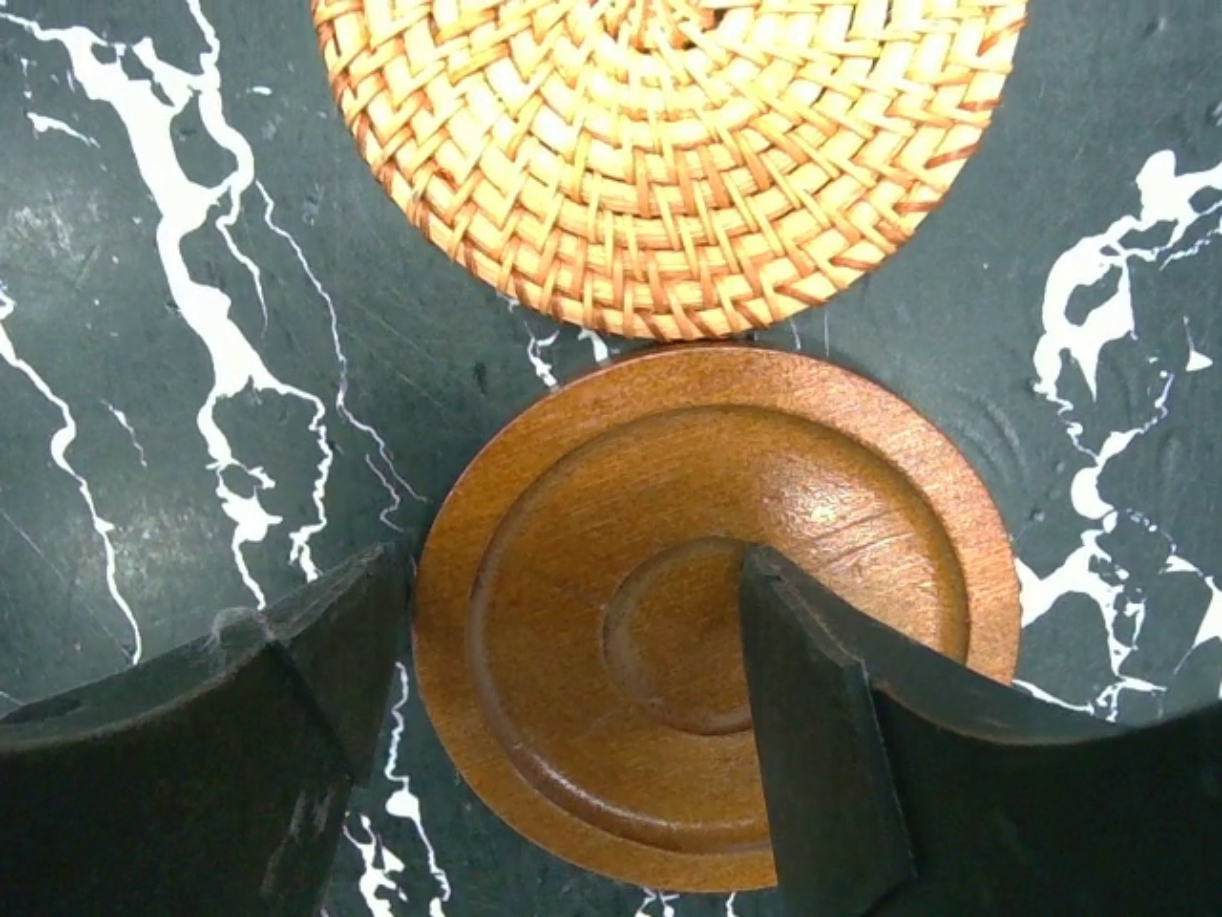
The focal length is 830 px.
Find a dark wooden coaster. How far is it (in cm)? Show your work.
Pixel: (638, 480)
Endpoints: (480, 795), (915, 413)
Size in the image = √((915 - 480)² + (795 - 413)²) = 579 px
True size ≈ 10.8 cm
Depth = focal length × true size / size in the image = 830 × 10.8 / 579 = 15.5 cm
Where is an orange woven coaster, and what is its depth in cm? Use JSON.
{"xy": [669, 134], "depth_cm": 13.0}
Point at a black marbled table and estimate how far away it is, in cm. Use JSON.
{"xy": [27, 287], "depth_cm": 14.5}
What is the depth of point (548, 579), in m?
0.151
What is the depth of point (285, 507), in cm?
15.5
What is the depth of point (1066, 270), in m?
0.139
